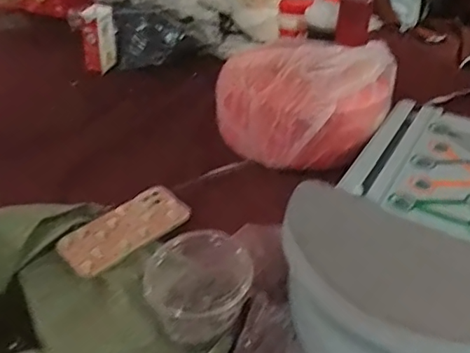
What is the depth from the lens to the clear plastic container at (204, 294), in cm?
58.7
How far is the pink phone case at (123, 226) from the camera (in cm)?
68.1
